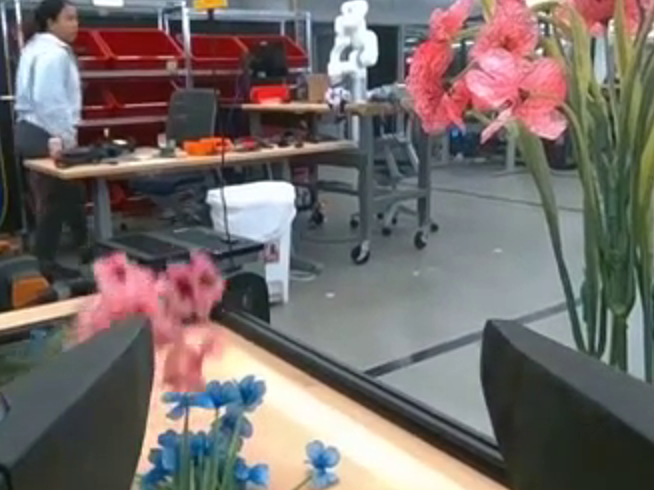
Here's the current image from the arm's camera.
Which is closest to the camera between point x=421, y=385 and point x=209, y=73? Tell me briefly.
Answer: Point x=421, y=385 is closer.
Not the pixel distance, the real one: how far is point x=241, y=297 from point x=421, y=385? Roughly is fine. Tell me briefly.
Answer: That's roughly 1.8 m.
Is point x=373, y=45 less than 6 m away from where the picture was taken? Return a boolean.
Answer: true
how far is point x=199, y=165 from point x=373, y=45 in real life
Roughly is fine. Tell me briefly.
Answer: roughly 1.3 m
How far is point x=253, y=31 from point x=209, y=73? Roughly is fine. Tell me briefly.
Answer: It comes to 0.8 m.
